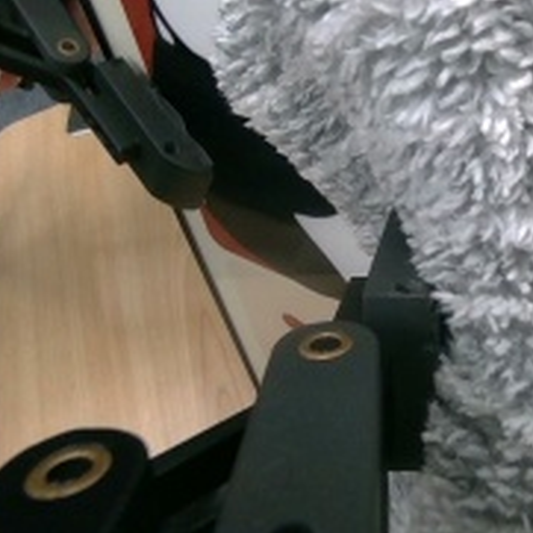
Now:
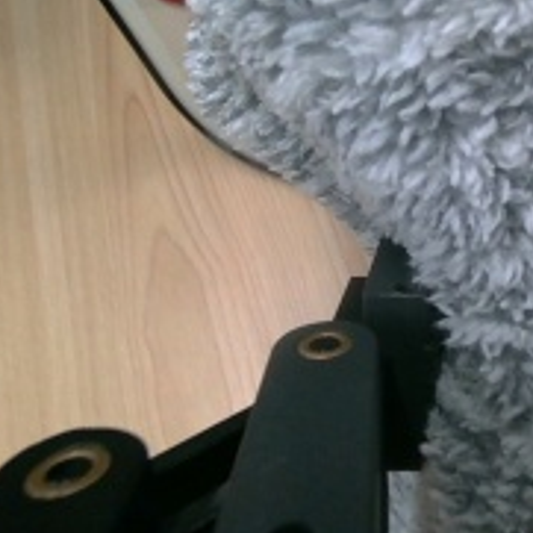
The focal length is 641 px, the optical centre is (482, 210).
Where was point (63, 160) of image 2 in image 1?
[170, 432]
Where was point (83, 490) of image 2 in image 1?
on the gripper
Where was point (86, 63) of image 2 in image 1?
[186, 356]
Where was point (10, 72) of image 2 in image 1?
[122, 352]
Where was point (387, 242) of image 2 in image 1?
on the gripper
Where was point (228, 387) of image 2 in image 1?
out of view
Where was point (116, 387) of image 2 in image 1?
out of view
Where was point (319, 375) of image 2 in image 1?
on the gripper
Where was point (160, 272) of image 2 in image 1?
hidden
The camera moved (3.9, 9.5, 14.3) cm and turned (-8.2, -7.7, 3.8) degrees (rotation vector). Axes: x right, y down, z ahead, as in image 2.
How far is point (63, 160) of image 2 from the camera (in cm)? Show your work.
Same point in image 1: (170, 432)
Lens distortion: small
Without the rotation = (170, 432) rotated by (8.2, 7.7, -3.8) degrees = (291, 340)
Parallax in x = 291 - 63 = 228 px
Pixels from centre = 291 - 482 = -191 px
Depth = (focal length × move right - pixels from centre × move ahead) / parallax = (641 × 3.9 - (-191) × 14.3) / 228 = (2499.9 - (-2731.3)) / 228 = 5231.2 / 228 = 22.9 cm
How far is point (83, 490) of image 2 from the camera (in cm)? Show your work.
Same point in image 1: it moves with the camera, so can't triangulate
Estimated depth ≈ 5.4 cm
